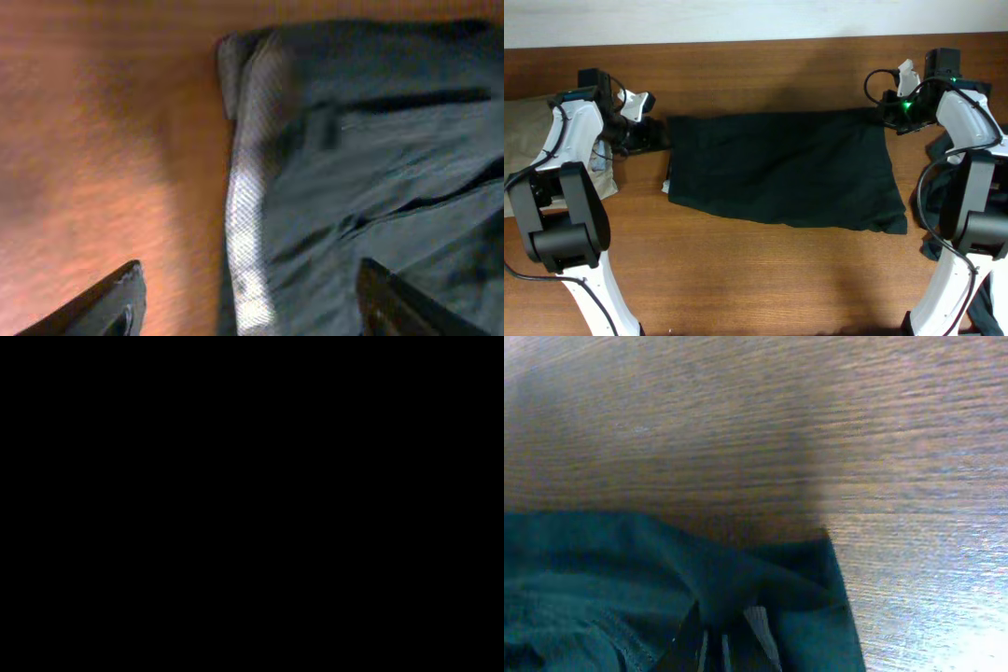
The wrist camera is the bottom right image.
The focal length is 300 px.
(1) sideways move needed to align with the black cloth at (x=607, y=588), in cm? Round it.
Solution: 7 to the left
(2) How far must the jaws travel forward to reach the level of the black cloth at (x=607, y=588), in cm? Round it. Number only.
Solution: 8
